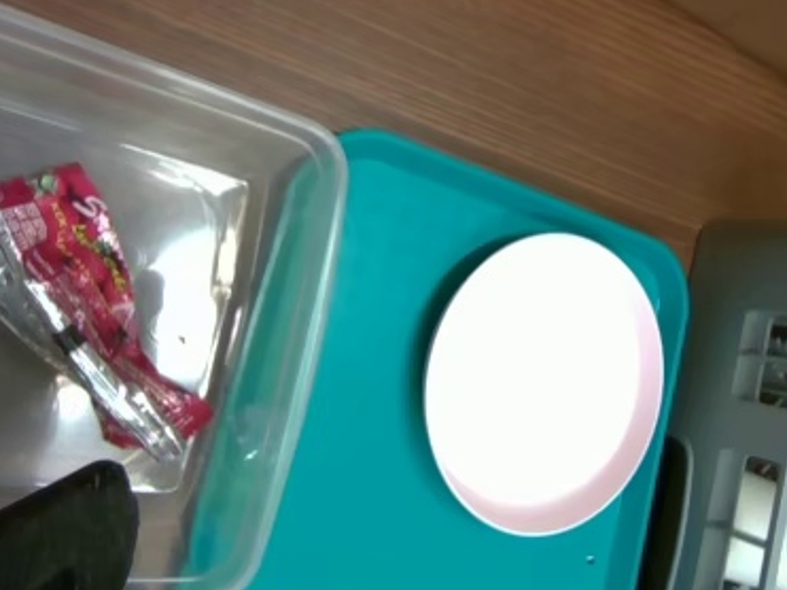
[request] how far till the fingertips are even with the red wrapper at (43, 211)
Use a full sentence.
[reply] The gripper's remaining advance to be level with the red wrapper at (43, 211) is 19.1cm.
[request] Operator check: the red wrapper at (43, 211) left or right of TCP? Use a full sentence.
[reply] The lateral correction needed for the red wrapper at (43, 211) is to the left.
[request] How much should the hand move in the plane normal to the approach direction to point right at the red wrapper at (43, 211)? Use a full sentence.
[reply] In the tool frame, pointing the fingers straight at the red wrapper at (43, 211) calls for a shift of 17.5cm to the left and 3.6cm down.
